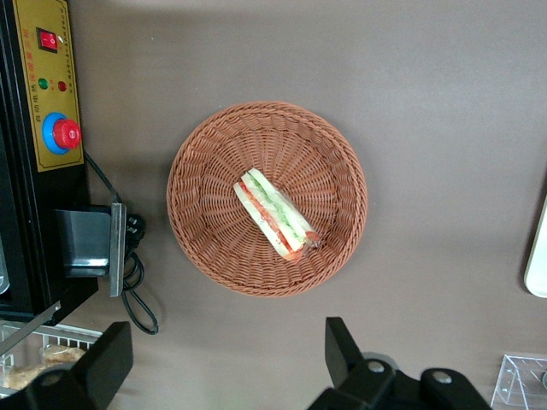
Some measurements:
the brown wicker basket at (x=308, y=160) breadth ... 289 millimeters
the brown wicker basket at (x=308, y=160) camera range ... 502 millimeters
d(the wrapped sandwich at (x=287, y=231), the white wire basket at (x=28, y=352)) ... 612 millimeters
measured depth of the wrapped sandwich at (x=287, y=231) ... 429 millimeters
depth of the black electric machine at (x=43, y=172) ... 448 millimeters
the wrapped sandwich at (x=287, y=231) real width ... 55 millimeters
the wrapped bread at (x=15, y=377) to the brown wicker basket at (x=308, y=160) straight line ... 662 millimeters
